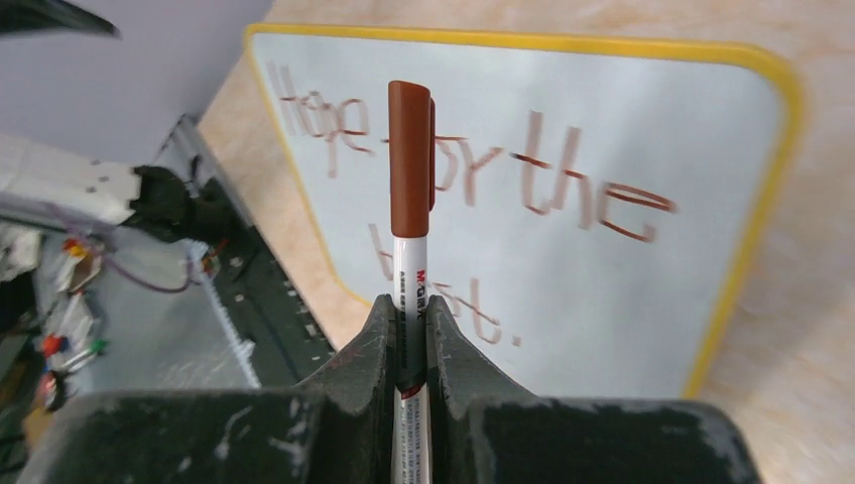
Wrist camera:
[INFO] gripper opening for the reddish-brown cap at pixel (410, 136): 11mm
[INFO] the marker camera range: 112mm
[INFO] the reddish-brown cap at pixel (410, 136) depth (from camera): 115mm
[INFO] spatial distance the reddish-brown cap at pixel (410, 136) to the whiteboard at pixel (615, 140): 107mm
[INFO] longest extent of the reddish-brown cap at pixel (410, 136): 41mm
